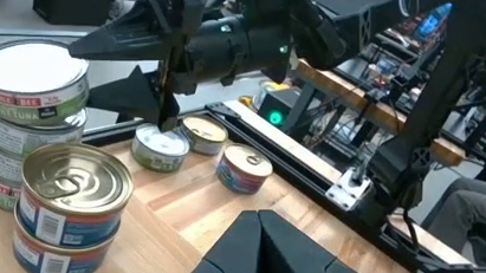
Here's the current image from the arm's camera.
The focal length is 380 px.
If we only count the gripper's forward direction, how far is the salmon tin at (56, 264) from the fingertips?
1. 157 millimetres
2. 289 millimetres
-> 1
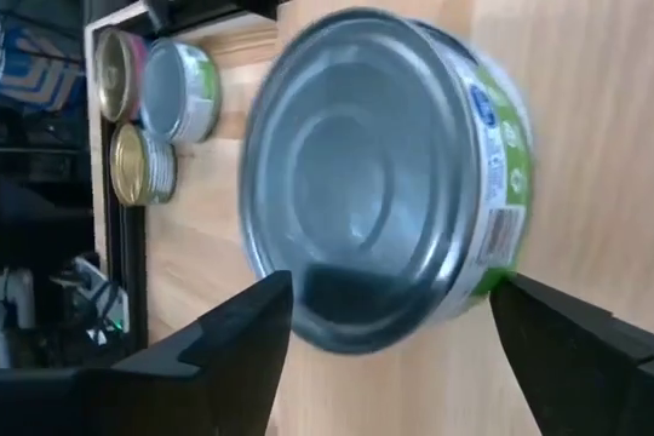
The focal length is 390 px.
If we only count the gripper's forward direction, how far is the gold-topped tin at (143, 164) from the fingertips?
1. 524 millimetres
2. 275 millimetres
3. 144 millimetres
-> 2
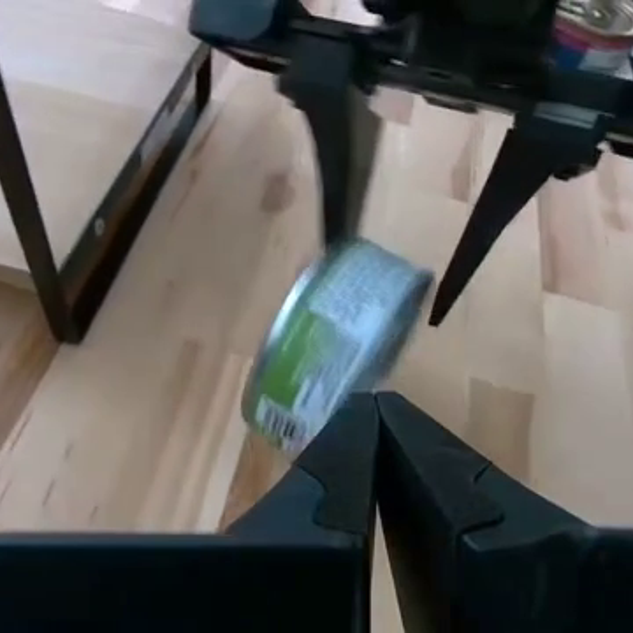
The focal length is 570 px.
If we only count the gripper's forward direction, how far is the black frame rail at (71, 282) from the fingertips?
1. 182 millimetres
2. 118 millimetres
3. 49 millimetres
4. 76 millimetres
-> 2
